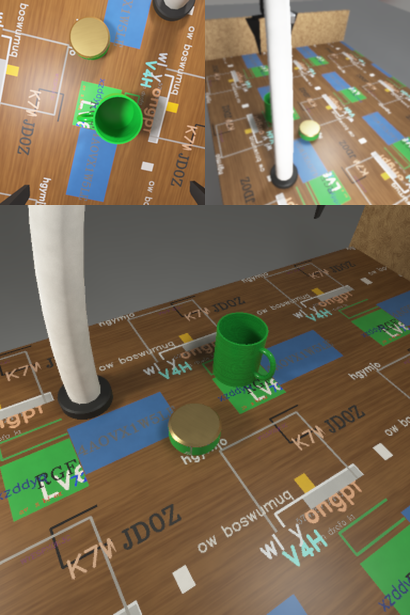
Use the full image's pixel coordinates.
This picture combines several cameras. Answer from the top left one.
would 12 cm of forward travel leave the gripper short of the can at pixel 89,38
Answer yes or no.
Yes.

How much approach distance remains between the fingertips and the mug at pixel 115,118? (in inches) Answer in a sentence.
Looking down the gripper's axis, the fingertips are behind the mug at pixel 115,118 by 11.6 in.

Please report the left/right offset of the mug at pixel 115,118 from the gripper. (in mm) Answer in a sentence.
To be in line with the mug at pixel 115,118, the fingertips should slide 12 mm to the right.

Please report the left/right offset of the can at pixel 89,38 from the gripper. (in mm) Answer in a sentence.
For the fingers to line up with the can at pixel 89,38, the hand should shift 41 mm to the left.

